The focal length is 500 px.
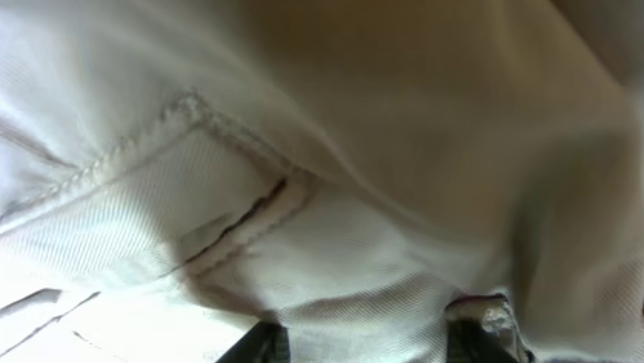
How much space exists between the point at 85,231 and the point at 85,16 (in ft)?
0.130

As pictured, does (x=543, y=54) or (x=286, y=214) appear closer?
(x=543, y=54)

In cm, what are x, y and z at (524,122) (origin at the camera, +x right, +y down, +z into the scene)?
(2.6, -0.8, 6.2)

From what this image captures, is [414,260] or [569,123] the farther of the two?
[414,260]

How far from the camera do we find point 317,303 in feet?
0.305

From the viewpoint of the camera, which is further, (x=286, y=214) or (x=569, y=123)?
(x=286, y=214)

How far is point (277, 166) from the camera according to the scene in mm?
76

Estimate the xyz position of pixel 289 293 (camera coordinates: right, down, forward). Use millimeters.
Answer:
(-6, 20, 92)

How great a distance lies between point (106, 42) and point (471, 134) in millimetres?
49

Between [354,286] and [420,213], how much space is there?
0.022 m

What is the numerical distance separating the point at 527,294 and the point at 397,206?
0.028 m

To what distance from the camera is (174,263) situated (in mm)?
91

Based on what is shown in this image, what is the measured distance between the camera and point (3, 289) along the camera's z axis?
108 mm

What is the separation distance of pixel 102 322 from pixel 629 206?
10.4 cm

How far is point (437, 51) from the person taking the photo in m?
0.059

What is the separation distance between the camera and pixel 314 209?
79mm

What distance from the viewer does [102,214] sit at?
0.086 metres

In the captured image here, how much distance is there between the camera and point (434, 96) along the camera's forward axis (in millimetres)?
62

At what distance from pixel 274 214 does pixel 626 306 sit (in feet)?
0.190

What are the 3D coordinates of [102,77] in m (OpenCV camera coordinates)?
(-0.030, -0.014, 0.071)

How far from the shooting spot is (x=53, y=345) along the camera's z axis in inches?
4.82
